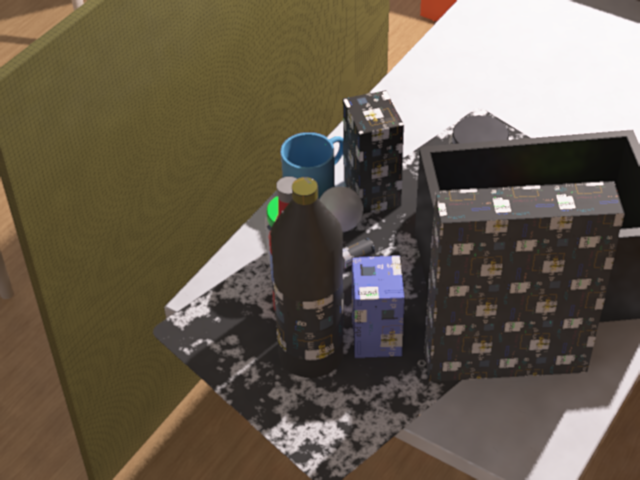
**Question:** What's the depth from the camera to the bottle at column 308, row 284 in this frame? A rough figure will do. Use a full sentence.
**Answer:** The bottle at column 308, row 284 is at a depth of 5 feet.

